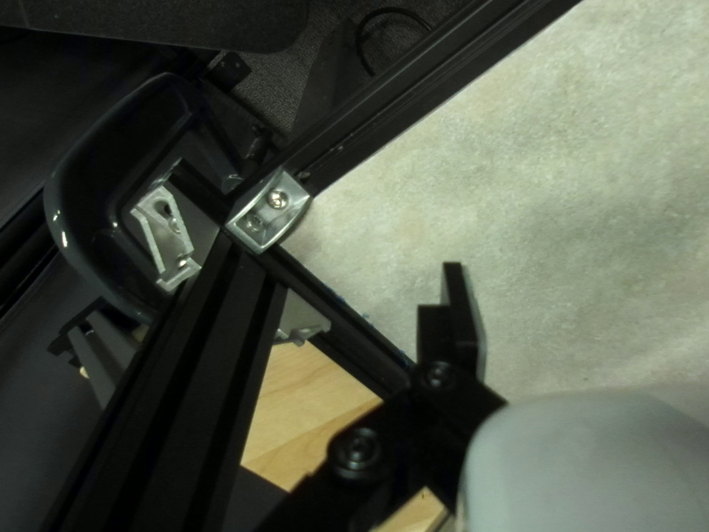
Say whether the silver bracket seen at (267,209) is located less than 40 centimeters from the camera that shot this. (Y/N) Y
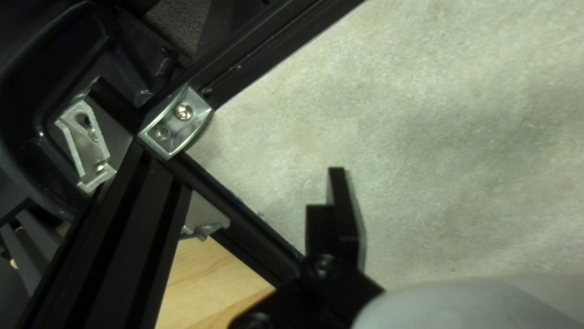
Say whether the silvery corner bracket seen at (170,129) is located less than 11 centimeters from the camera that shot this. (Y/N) N
